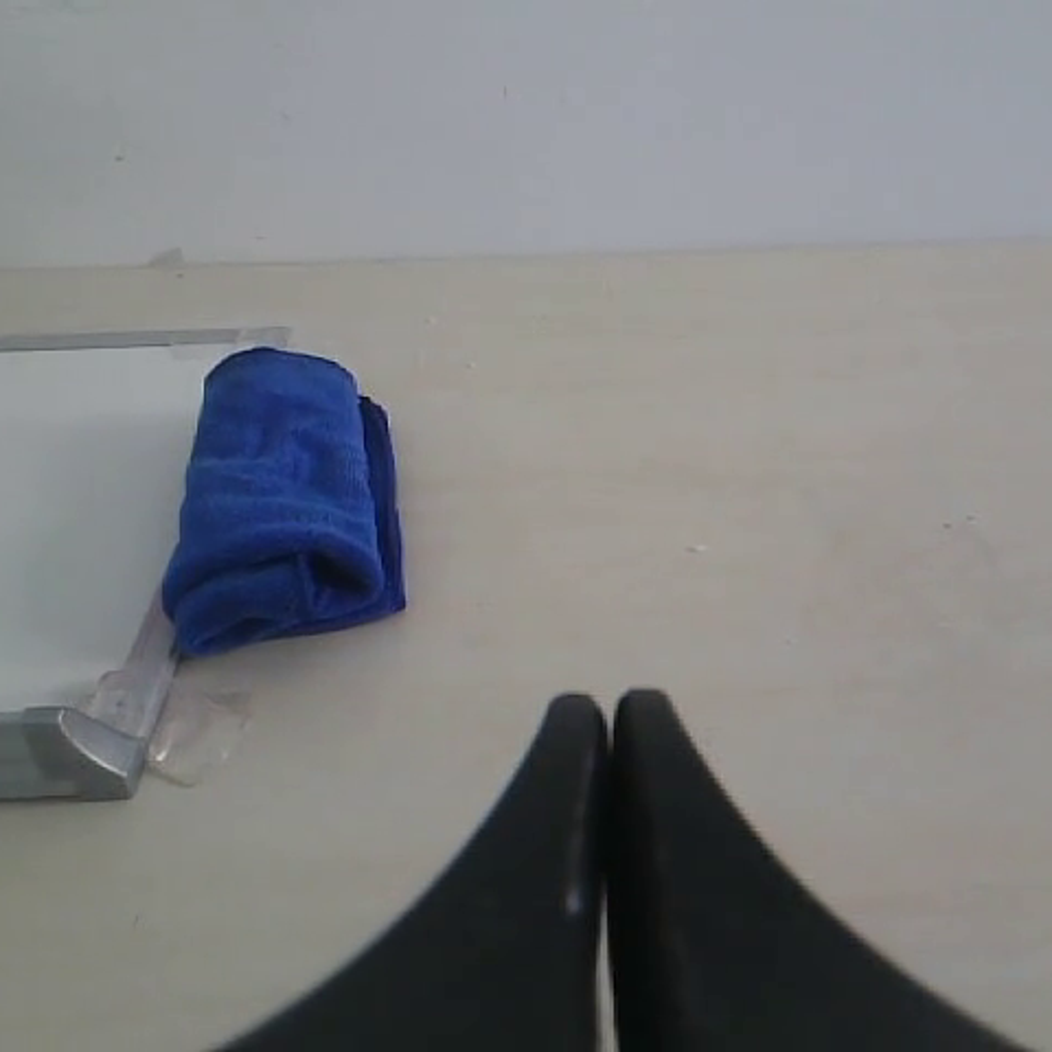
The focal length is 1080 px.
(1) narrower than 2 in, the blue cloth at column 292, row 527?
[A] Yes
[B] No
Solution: B
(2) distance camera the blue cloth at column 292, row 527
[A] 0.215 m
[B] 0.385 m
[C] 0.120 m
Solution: B
